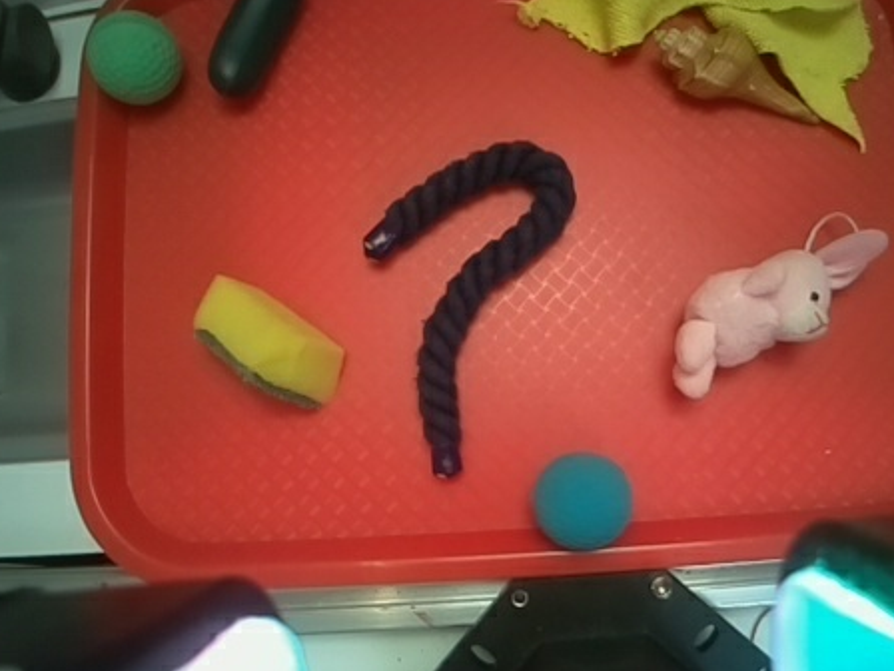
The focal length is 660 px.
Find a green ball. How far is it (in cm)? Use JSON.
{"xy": [130, 56], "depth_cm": 27.8}
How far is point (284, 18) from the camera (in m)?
0.294
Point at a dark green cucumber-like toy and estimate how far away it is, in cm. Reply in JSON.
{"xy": [254, 22], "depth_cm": 28.8}
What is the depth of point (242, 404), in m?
0.291
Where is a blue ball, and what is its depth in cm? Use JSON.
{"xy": [581, 500], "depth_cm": 26.6}
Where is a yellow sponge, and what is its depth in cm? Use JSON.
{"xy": [268, 344], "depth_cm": 26.2}
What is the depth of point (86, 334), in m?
0.281
